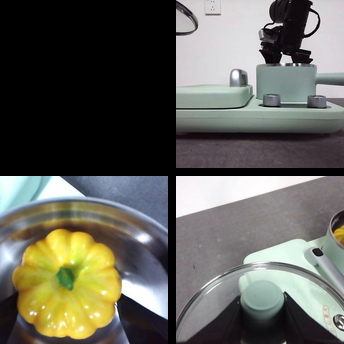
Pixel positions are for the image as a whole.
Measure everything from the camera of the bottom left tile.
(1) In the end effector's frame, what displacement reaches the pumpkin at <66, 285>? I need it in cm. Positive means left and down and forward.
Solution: (0.2, -2.5, -2.4)
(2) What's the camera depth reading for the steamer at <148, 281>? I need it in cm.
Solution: 14.8
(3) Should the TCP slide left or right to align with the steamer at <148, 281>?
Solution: right
